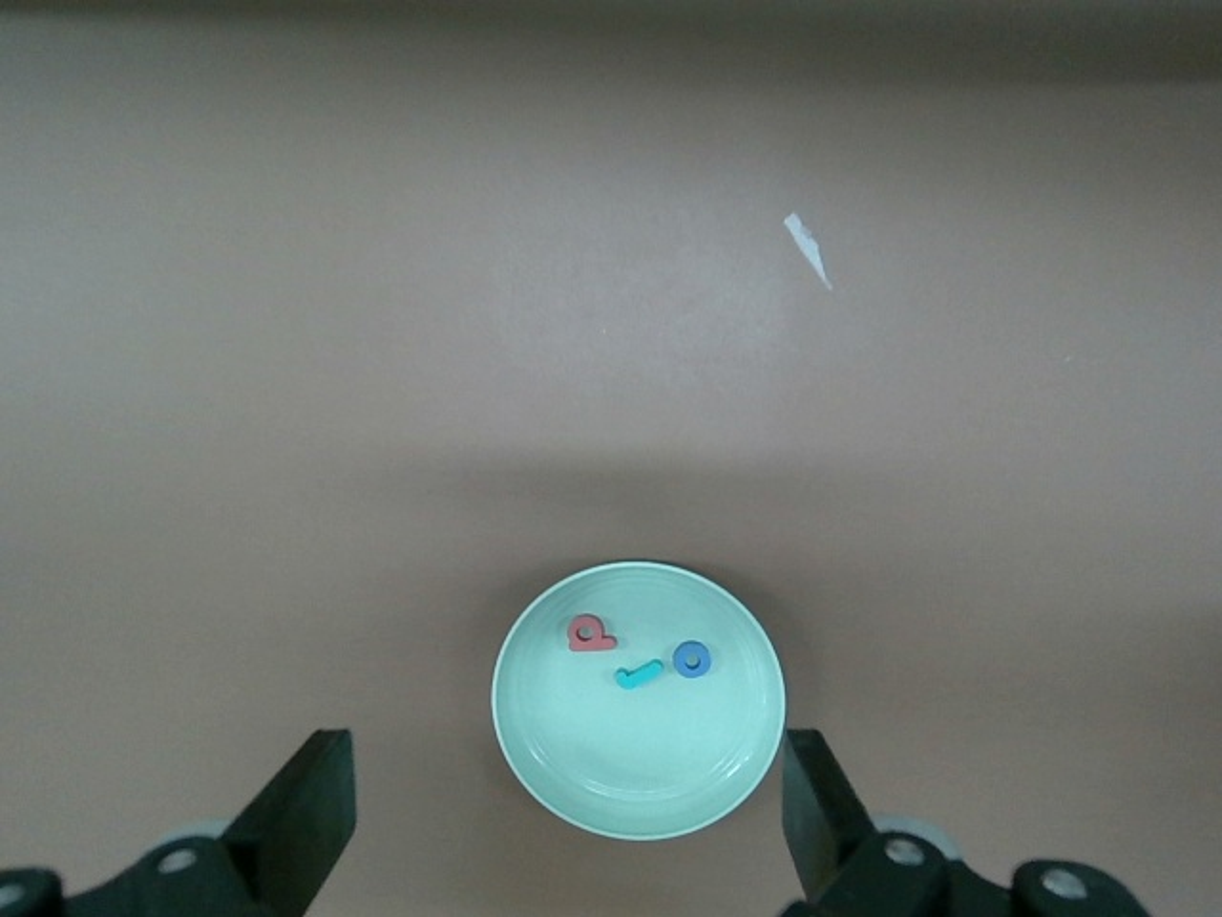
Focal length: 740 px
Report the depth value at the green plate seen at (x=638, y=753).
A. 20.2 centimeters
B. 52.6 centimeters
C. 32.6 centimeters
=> B
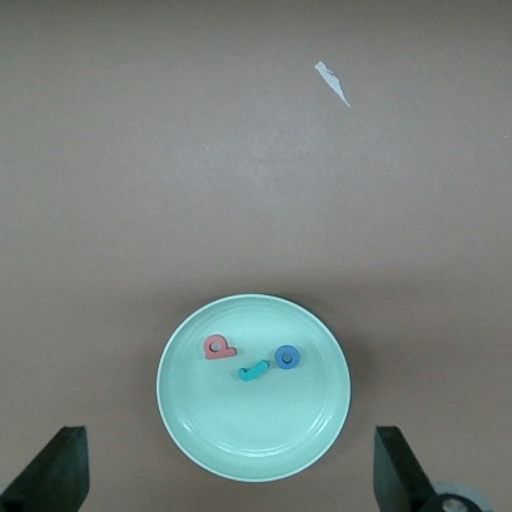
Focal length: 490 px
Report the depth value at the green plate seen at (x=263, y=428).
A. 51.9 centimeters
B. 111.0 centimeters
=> A
